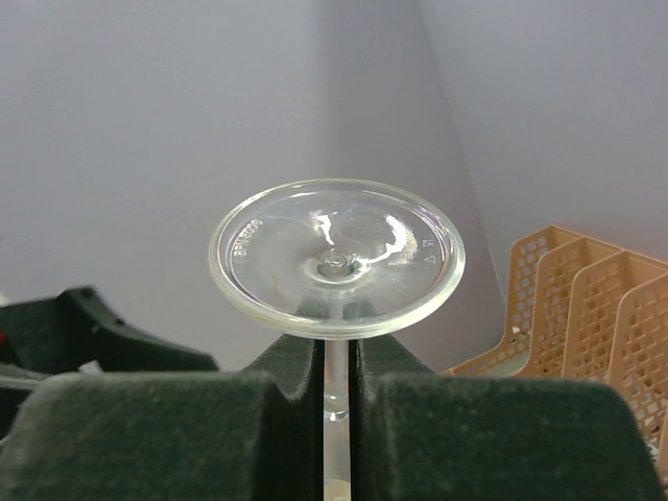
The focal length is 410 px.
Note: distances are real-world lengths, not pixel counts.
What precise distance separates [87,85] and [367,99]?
429 millimetres

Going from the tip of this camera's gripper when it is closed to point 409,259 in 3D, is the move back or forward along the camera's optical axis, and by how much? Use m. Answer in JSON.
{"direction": "back", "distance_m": 0.033}

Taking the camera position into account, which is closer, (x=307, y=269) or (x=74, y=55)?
(x=307, y=269)

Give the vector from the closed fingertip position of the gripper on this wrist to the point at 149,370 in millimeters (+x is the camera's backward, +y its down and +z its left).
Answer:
(-97, 53, 115)

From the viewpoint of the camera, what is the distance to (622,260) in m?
0.562

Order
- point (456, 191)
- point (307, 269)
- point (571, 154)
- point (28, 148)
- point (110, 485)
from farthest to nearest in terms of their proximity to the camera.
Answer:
point (456, 191) > point (571, 154) > point (28, 148) > point (307, 269) > point (110, 485)

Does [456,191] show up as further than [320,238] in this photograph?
Yes

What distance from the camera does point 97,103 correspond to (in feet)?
1.864

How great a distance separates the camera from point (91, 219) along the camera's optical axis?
58.7cm

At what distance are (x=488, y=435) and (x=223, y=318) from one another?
0.688 metres

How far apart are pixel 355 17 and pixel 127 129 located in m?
0.408

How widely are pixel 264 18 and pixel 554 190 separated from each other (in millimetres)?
543

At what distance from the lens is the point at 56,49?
541mm

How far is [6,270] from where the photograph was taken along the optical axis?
0.557 m

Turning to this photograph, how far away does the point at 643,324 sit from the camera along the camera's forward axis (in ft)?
1.637

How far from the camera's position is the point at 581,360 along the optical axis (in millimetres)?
603

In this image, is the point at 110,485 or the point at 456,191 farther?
the point at 456,191

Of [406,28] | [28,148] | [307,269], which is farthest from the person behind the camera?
[406,28]

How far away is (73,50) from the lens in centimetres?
54.8

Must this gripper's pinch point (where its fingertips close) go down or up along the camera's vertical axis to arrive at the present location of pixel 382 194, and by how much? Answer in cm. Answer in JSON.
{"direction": "up", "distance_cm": 3.6}

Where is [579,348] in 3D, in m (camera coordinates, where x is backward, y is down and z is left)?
(-0.597, 0.135, -0.351)

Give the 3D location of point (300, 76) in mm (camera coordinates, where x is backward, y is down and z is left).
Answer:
(-666, -293, 67)

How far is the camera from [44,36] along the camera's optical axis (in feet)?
1.751

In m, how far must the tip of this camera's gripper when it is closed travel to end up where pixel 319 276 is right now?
0.038

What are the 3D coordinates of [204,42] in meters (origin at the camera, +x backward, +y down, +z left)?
(-0.605, -0.319, 0.204)

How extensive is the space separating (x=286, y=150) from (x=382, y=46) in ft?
0.825

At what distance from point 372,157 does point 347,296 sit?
661mm
